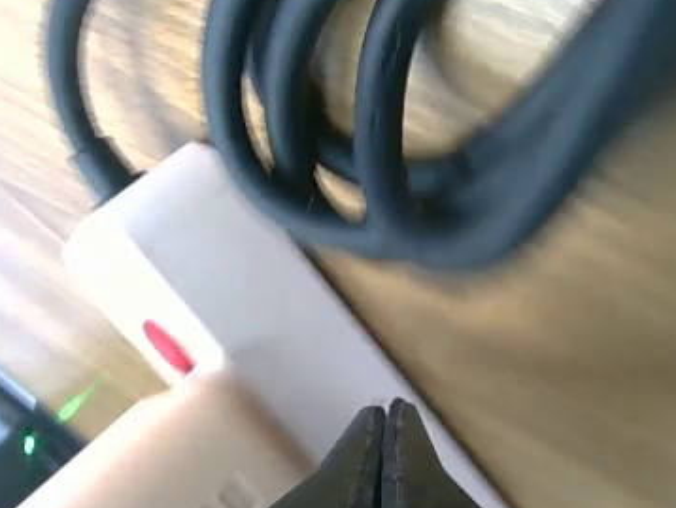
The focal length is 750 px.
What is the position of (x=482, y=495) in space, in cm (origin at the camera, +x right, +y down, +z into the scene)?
(3.5, 5.8, 17.4)

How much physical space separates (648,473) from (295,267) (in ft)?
0.271

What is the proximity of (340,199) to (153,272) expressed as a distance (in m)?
0.039

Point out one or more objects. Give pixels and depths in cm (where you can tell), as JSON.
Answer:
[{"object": "red switch", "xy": [165, 348], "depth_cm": 16.4}, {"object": "black cord", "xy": [372, 93]}, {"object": "beige ribbed block", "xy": [157, 471], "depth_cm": 12.9}]

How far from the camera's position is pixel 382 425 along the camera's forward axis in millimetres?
128

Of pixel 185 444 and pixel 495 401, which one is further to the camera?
pixel 495 401

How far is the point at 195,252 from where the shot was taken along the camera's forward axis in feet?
0.499

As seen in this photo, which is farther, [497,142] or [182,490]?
[182,490]

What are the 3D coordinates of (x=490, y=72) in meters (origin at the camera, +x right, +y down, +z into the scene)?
(0.021, -0.025, 0.105)

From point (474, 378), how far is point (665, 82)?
0.085 meters

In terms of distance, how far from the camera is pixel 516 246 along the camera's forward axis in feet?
0.332

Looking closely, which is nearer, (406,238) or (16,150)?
(406,238)

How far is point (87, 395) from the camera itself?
1.323 feet

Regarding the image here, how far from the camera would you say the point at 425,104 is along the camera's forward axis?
116 mm

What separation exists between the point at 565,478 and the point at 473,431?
0.93 inches

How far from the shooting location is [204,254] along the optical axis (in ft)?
0.502

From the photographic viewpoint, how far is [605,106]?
0.082 m

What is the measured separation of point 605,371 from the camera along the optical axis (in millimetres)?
125
